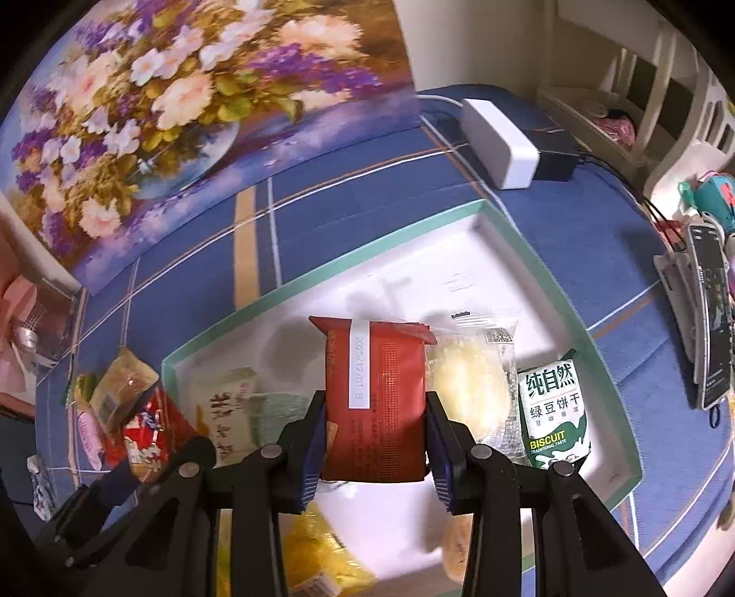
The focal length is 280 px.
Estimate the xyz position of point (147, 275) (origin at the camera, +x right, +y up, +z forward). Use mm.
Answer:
(-302, 63, 287)

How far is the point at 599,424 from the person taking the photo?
13.7 centimetres

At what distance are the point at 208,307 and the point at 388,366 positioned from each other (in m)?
0.210

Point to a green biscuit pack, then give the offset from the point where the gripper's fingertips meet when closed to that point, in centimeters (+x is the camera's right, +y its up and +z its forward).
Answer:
[554,413], offset (10.2, -1.5, 0.1)

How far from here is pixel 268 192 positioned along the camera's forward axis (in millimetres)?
282

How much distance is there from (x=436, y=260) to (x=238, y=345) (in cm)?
17.1

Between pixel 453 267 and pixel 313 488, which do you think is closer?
pixel 313 488

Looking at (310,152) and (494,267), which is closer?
(494,267)

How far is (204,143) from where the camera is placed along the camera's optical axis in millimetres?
229

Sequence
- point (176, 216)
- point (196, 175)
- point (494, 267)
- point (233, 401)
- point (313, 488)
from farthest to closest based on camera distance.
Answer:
1. point (176, 216)
2. point (196, 175)
3. point (494, 267)
4. point (233, 401)
5. point (313, 488)

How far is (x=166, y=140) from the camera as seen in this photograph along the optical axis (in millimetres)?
205

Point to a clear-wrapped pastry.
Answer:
(477, 391)

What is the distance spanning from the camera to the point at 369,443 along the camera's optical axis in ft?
0.335

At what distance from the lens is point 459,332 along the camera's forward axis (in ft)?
0.487

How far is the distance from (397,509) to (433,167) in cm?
29.4

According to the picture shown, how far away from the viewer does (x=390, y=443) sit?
4.00 inches

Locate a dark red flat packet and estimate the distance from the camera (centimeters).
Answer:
[375,399], 10.6 centimeters

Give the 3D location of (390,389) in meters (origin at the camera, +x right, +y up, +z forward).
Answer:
(0.007, -0.026, 0.107)

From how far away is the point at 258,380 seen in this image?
7.80 inches

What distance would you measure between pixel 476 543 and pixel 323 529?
0.127 m

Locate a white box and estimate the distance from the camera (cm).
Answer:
(498,142), 19.6 cm
